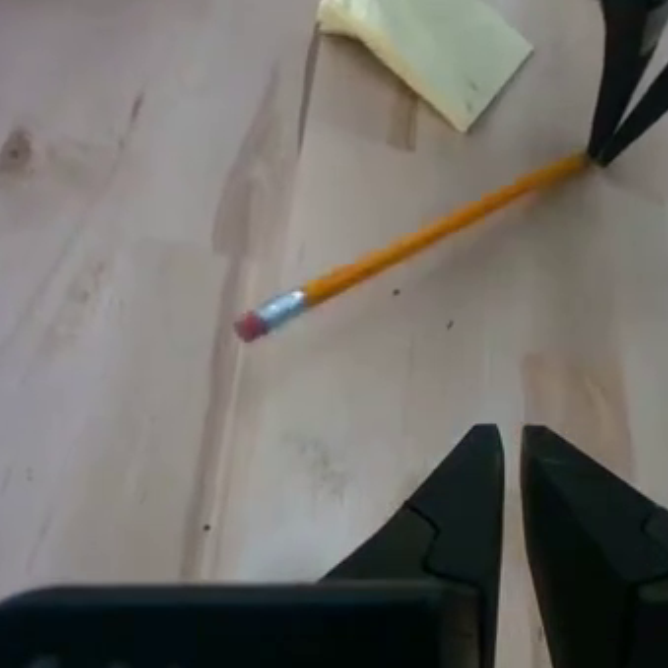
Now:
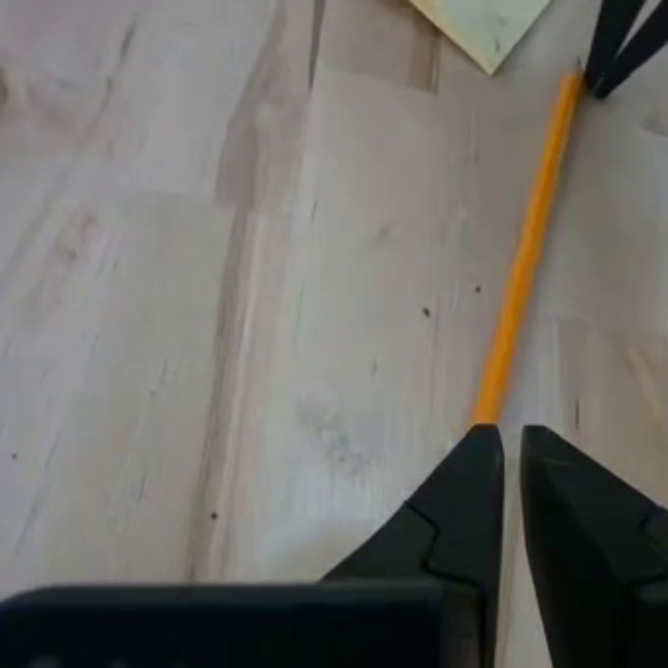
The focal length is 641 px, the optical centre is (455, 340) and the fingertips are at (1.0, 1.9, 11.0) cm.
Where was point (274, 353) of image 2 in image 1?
[264, 383]
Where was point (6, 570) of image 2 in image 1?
[18, 578]
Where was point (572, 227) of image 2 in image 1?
[537, 269]
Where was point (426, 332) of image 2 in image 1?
[402, 364]
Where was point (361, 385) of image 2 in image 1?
[342, 410]
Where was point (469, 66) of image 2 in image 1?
[444, 125]
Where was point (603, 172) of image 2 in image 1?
[568, 221]
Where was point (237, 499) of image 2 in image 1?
[228, 512]
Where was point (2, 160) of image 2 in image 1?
[25, 212]
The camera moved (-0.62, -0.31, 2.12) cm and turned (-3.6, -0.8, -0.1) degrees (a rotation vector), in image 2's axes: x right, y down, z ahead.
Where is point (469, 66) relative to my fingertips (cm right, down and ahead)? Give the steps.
In image 1: (444, 125)
Lens distortion: small
Without the rotation = (444, 125) rotated by (3.6, 0.8, 0.1) degrees = (453, 79)
Shift in x = 453 - 469 = -16 px
Pixels from centre = 453 - 455 = -2 px
Depth = (focal length × move right - pixels from centre × move ahead) / shift = (641 × (-0.62) - (-2) × 2.12) / (-16) = (-397.42 - (-4.24)) / (-16) = -393.18 / (-16) = 24.6 cm
Right of the camera = (x - centre x) × depth / focal length = (469 - 455) × 24.6 / 641 = 0.5 cm
Down from the camera = (y - centre y) × depth / focal length = (66 - 340) × 24.6 / 641 = -10.5 cm
From the fingertips = (right, down, depth) - fingertips = (0.5, -10.5, 24.6) - (1.0, 1.9, 11.0) = (-0.5, -12.4, 13.6) cm
Between the fingers? no
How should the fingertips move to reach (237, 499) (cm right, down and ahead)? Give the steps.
In image 1: (228, 512)
Lens distortion: small
Without the rotation = (228, 512) rotated by (3.6, 0.8, 0.1) degrees = (241, 468)
Shift in y = 468 - 499 = -31 px
Pixels from centre = 468 - 340 = 128 px
Depth = (focal length × move down - pixels from centre × move ahead) / shift = (641 × (-0.31) - 128 × 2.12) / (-31) = (-198.71 - 271.36) / (-31) = -470.07 / (-31) = 15.2 cm
Right of the camera = (x - centre x) × depth / focal length = (237 - 455) × 15.2 / 641 = -5.2 cm
Down from the camera = (y - centre y) × depth / focal length = (499 - 340) × 15.2 / 641 = 3.8 cm
From the fingertips = (right, down, depth) - fingertips = (-5.2, 3.8, 15.2) - (1.0, 1.9, 11.0) = (-6.2, 1.9, 4.2) cm
Between the fingers? no
